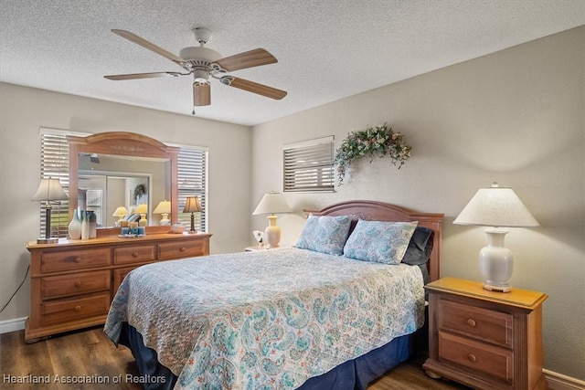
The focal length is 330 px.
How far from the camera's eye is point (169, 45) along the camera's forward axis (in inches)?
99.4

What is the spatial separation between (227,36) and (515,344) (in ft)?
9.36

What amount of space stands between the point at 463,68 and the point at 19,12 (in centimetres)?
334

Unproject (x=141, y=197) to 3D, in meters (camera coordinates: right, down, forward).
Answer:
(-1.93, 0.03, 4.18)

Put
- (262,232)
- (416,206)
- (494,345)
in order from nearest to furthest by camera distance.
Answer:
(494,345)
(416,206)
(262,232)

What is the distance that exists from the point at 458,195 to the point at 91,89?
3.89 metres

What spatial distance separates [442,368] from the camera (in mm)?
2395

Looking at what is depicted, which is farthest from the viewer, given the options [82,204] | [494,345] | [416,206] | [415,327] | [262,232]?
[262,232]

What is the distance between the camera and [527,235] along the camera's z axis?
8.19 feet

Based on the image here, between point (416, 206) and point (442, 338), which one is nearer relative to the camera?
point (442, 338)

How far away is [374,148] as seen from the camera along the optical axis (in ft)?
11.2

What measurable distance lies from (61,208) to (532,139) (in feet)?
15.2

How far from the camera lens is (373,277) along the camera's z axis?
2.43 meters

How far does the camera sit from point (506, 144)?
2.63 m

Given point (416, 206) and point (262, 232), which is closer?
point (416, 206)

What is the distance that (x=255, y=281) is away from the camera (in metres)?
2.24

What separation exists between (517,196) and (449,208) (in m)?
0.55

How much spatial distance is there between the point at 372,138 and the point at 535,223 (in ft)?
5.46

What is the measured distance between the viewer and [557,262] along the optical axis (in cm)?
236

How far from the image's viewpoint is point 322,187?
4203 millimetres

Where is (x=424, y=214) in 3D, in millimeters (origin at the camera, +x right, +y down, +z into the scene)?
(1229, 179, 3057)

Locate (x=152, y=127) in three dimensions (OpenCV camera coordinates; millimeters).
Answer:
(-1861, -897, 4355)

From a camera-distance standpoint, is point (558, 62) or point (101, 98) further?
point (101, 98)
